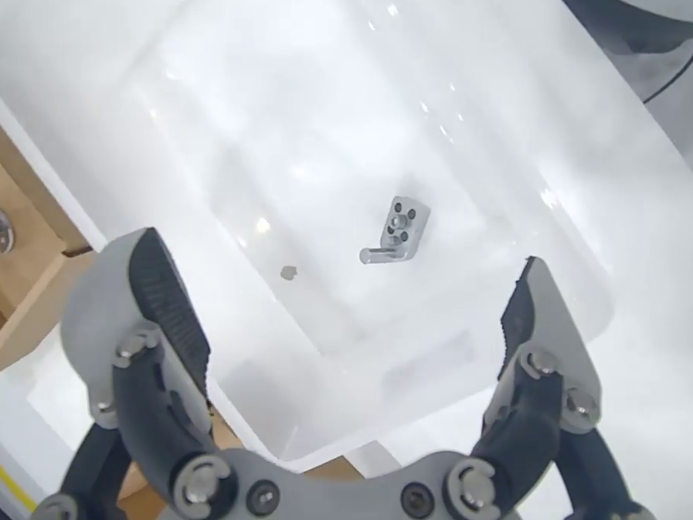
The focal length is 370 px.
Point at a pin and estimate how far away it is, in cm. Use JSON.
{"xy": [399, 229], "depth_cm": 23.7}
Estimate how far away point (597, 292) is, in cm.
22.5
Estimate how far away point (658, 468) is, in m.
0.248
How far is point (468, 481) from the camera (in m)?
0.059
